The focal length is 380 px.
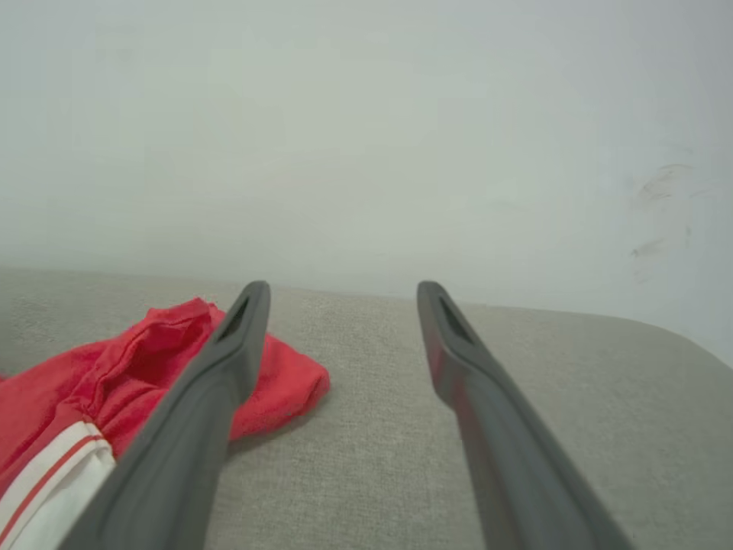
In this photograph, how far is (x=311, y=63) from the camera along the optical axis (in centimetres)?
47.4

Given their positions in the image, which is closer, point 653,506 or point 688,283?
point 653,506

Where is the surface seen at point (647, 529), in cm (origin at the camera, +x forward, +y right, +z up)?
(20.6, 15.3, -13.9)

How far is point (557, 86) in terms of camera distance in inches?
18.92

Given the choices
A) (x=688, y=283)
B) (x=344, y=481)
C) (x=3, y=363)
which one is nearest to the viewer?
(x=344, y=481)

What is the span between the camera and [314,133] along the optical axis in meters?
0.509

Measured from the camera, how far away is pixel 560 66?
47.1 centimetres

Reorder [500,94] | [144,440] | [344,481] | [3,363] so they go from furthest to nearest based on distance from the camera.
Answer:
[500,94] → [3,363] → [344,481] → [144,440]

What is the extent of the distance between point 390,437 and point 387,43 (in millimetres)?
453

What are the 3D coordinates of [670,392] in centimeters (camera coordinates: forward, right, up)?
(31.5, 24.8, -9.6)

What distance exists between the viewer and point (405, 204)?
546 mm

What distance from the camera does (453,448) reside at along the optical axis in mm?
241

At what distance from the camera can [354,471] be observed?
0.218 meters

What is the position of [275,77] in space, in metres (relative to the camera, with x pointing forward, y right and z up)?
(0.481, -0.121, 0.262)

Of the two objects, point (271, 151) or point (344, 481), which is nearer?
point (344, 481)

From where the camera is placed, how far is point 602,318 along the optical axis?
444 millimetres

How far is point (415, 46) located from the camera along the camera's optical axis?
464 millimetres

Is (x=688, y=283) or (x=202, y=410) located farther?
(x=688, y=283)

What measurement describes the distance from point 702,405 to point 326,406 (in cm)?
30.1

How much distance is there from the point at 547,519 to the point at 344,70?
52.1 centimetres

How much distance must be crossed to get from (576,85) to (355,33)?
0.285 m

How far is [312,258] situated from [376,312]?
22.7 cm

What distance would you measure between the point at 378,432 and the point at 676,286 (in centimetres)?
58.3
